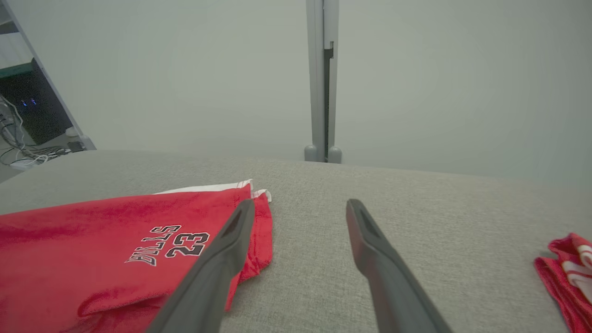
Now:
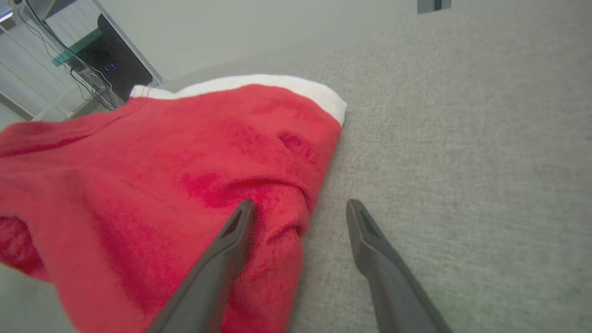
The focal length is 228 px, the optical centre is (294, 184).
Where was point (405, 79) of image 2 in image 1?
hidden
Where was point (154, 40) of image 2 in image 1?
[83, 98]
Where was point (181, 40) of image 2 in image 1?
[112, 105]
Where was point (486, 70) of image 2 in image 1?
[293, 219]
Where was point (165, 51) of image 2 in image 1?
[93, 110]
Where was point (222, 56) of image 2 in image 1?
[150, 128]
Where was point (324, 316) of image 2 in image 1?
out of view
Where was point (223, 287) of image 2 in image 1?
on the gripper
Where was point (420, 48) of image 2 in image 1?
[268, 189]
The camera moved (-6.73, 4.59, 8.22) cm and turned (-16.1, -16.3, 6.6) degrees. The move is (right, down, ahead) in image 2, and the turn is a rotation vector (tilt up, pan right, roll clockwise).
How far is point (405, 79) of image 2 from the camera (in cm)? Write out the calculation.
Match in image 1: hidden, so can't triangulate
Depth ≈ 18.0 cm
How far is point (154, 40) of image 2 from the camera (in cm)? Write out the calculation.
Match in image 1: (83, 98)
Lens distortion: too large to triangulate
Depth ≈ 82.0 cm
